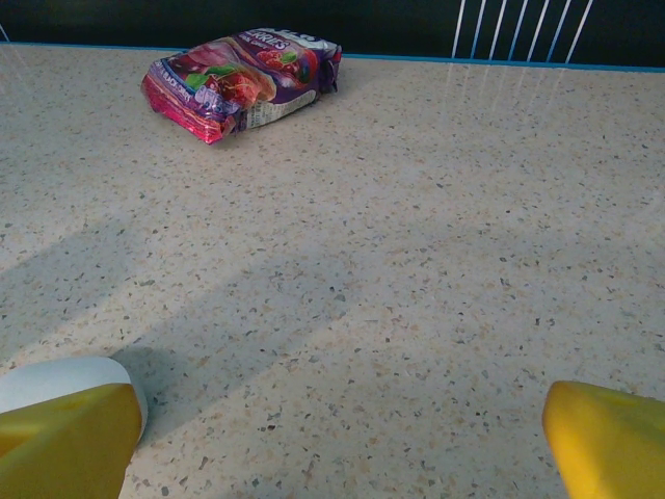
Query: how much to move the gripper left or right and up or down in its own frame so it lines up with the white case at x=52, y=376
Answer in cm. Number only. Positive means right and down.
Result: (-10.7, +3.6)
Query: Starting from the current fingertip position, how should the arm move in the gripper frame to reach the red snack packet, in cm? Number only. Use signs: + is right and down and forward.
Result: (-6.3, -5.4, +23.0)
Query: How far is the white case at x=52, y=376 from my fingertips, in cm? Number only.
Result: 12.2
